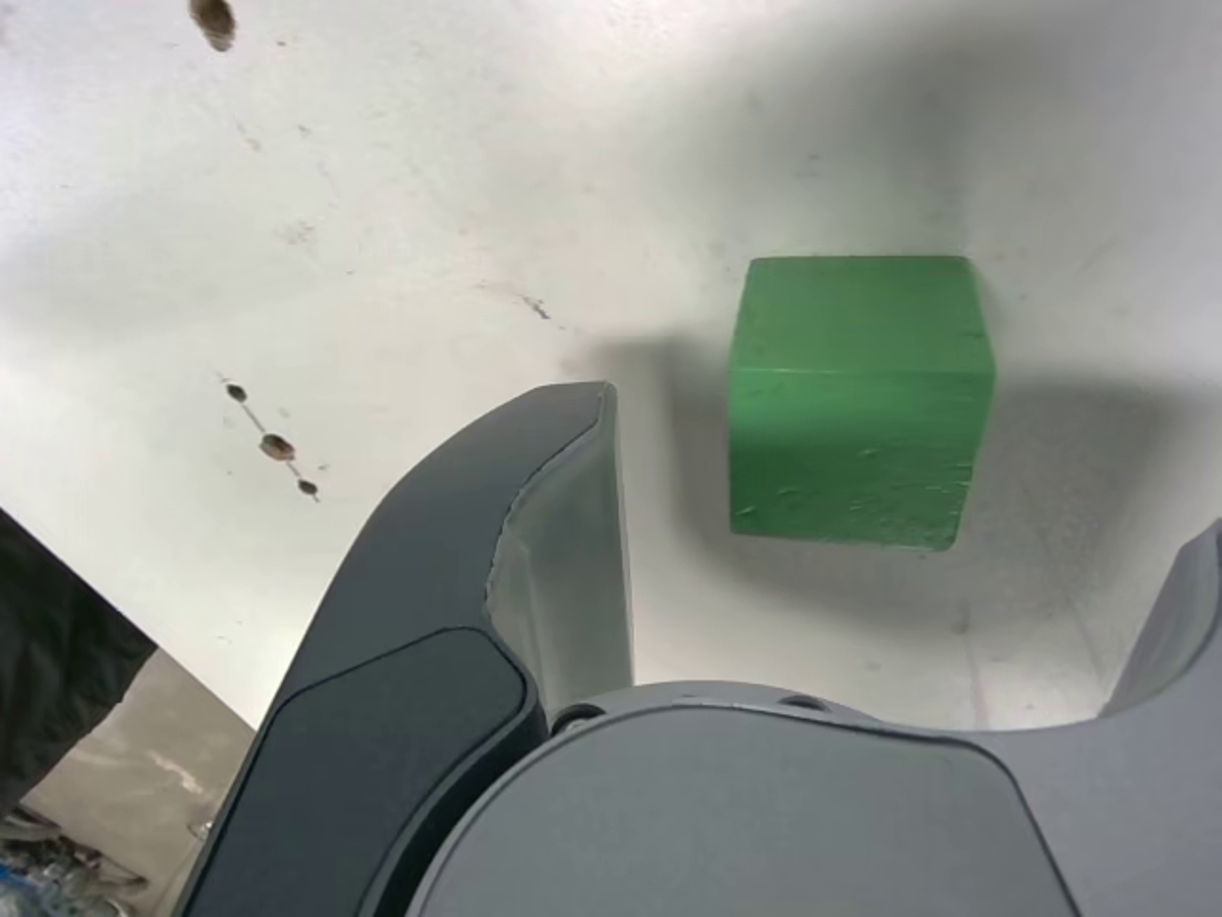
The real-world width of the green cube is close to 40 millimeters.
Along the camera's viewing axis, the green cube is 119 millimeters out.
